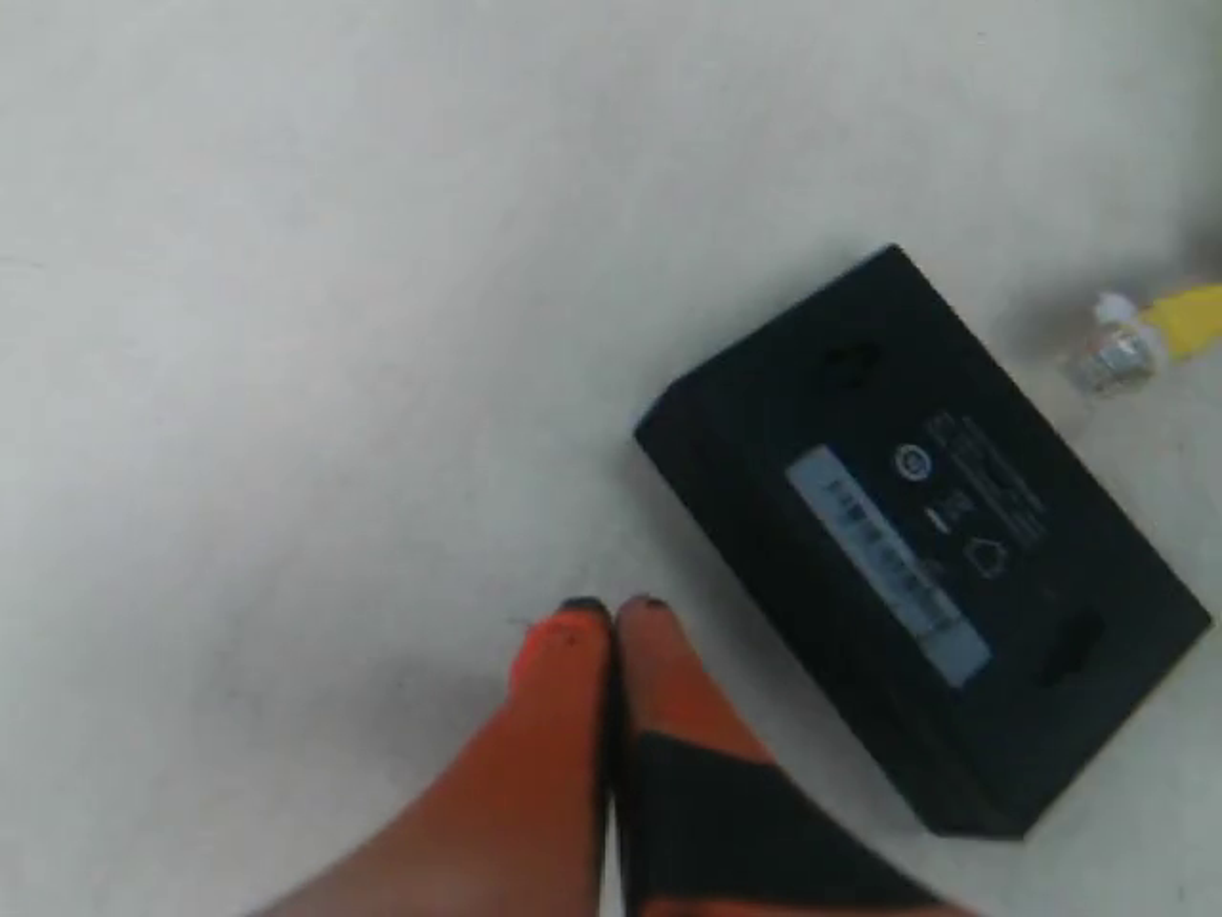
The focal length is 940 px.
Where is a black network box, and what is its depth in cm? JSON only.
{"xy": [948, 572], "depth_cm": 13.8}
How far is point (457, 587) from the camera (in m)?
0.150
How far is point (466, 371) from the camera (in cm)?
16.4
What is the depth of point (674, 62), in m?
0.203
